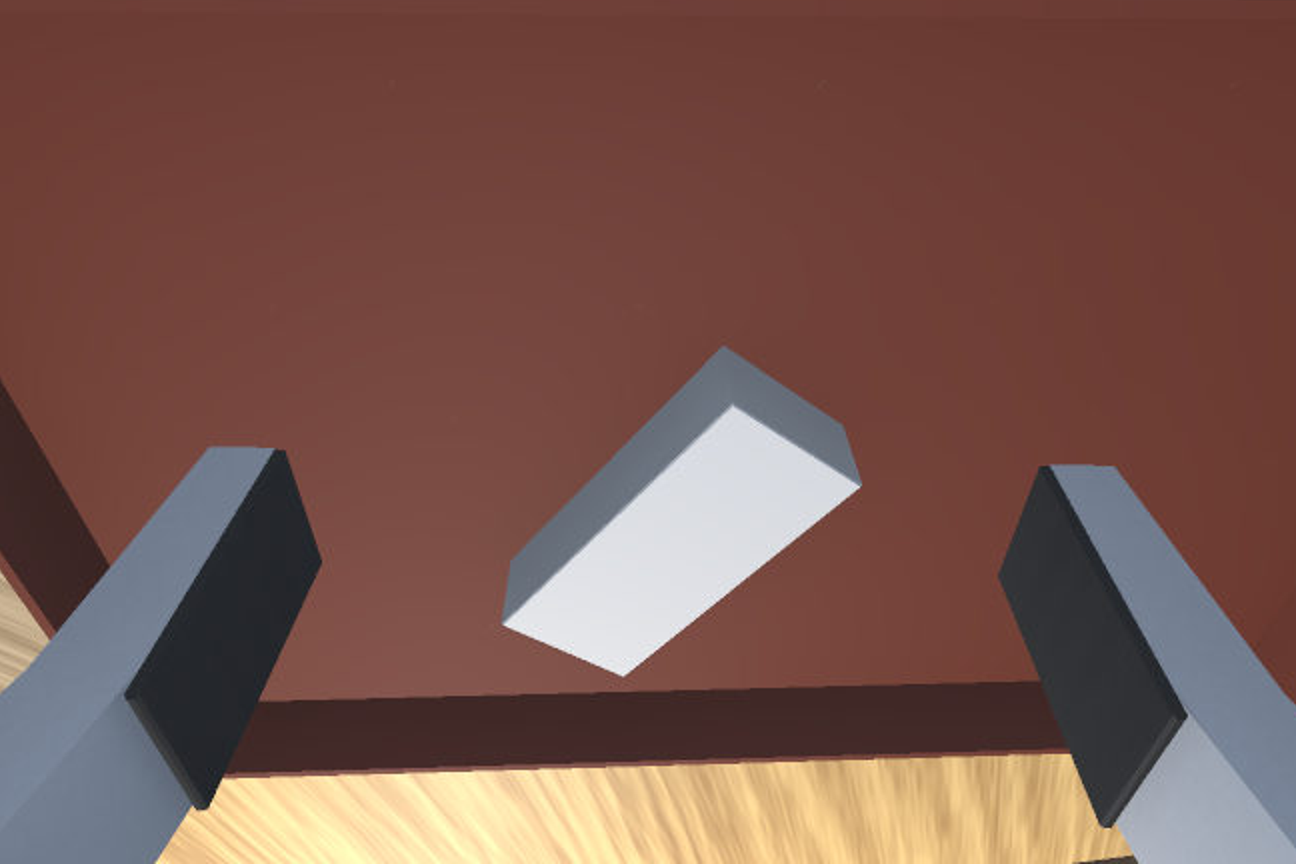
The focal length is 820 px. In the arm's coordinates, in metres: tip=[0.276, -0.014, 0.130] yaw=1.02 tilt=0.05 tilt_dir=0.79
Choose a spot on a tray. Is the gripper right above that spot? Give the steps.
Tray: at (657, 223)
Spot straight below the gripper: (652, 276)
Error right in the picture ≈ 0.002 m
Error up in the picture ≈ 0.010 m
Picture right, in the arm's axes = (cos(yaw), sin(yaw)) = (cos(1.02), sin(1.02)) = (0.523, 0.852)
Picture up, in the arm's axes = (-sin(yaw), cos(yaw)) = (-0.852, 0.523)
Move = error right × picture right + error up × picture up = 0.002 × (0.523, 0.852) + 0.010 × (-0.852, 0.523) = (-0.007, 0.007) m
New position = tip + move = (0.276, -0.014) + (-0.007, 0.007) = (0.269, -0.007) m
Distance to move = √((-0.007)² + 0.007²) = 0.010 m
Lined up (within 0.02 m)? 0.010 < 0.02, so yes
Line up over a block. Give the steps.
Block: at (681, 517)
Spot straight below the gripper: (652, 276)
Error right in the picture ≈ 0.006 m
Error up in the picture ≈ -0.042 m
Picture right, in the arm's axes = (cos(yaw), sin(yaw)) = (cos(1.02), sin(1.02)) = (0.523, 0.852)
Picture up, in the arm's axes = (-sin(yaw), cos(yaw)) = (-0.852, 0.523)
Move = error right × picture right + error up × picture up = 0.006 × (0.523, 0.852) + (-0.042) × (-0.852, 0.523) = (0.039, -0.017) m
New position = tip + move = (0.276, -0.014) + (0.039, -0.017) = (0.315, -0.031) m
Distance to move = √(0.039² + (-0.017)²) = 0.043 m
Lined up to begin with (within 0.02 m)? 0.043 ≥ 0.02, so no
